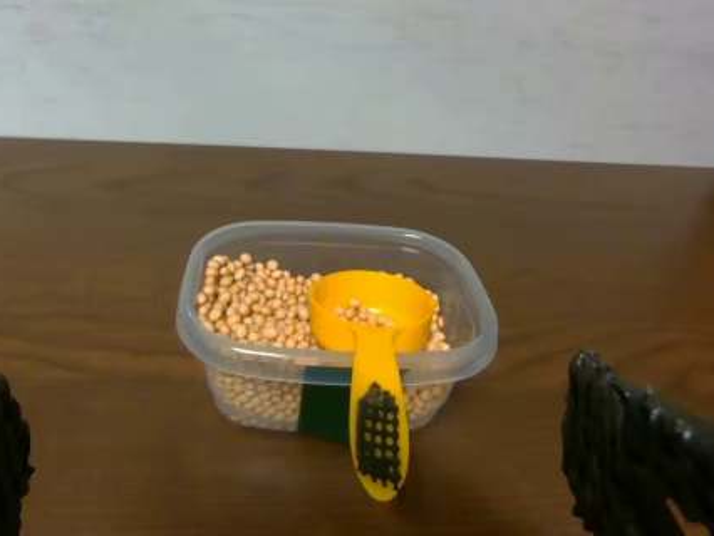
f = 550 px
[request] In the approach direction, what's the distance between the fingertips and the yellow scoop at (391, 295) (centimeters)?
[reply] 19.8 cm.
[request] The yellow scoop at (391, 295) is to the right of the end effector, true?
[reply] Yep.
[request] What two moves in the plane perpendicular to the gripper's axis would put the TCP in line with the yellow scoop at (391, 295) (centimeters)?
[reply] Right by 6.3 cm / down by 9.2 cm.
